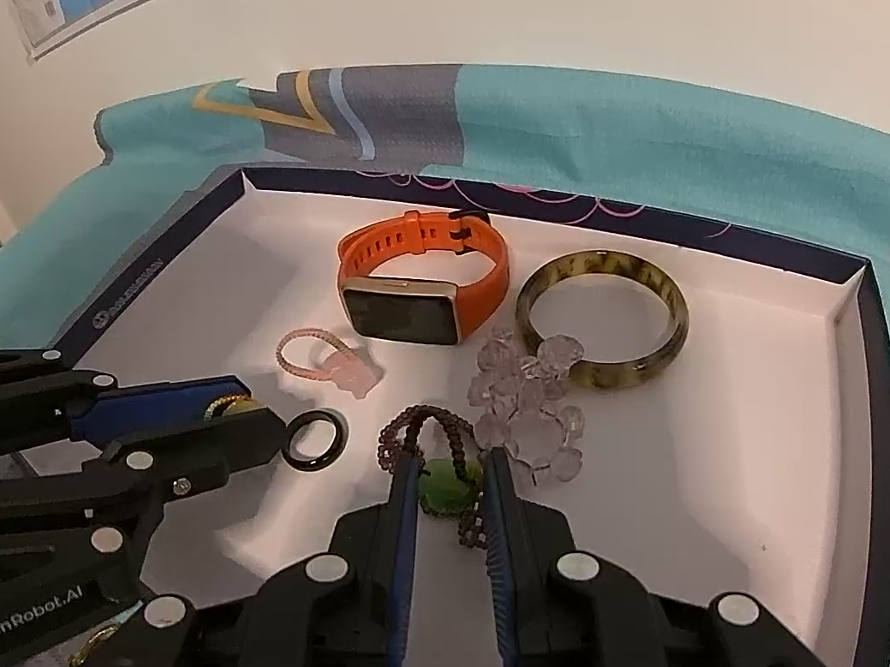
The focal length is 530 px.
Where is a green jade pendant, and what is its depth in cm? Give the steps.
Pixel: (445, 495)
Edges: (450, 459), (450, 517)
Apparent size = 517 - 459 = 58 px
Physical size ≈ 1.7 cm
Depth = focal length × physical size / apparent size = 530 × 1.7 / 58 = 15.5 cm
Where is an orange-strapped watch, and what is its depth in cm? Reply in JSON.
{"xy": [403, 309], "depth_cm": 18.0}
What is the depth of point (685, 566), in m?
0.121
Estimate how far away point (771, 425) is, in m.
0.143
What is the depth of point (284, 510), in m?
0.153
